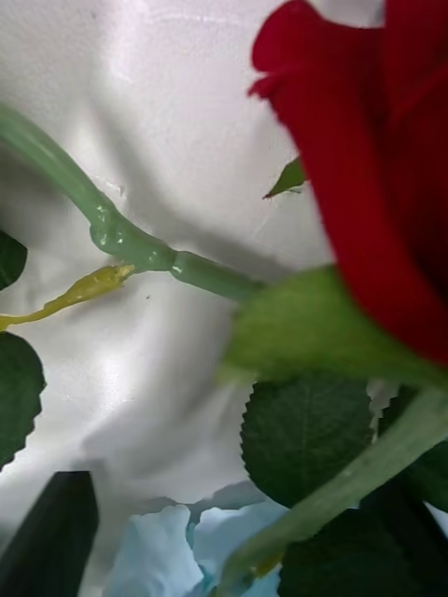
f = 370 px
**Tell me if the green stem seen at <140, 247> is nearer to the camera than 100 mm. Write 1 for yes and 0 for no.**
1

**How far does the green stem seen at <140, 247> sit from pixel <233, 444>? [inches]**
2.6 in

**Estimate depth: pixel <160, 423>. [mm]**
97 mm

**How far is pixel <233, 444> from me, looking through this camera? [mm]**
102 mm

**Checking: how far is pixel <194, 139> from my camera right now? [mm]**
58 mm

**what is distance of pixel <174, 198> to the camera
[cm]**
6.3 cm

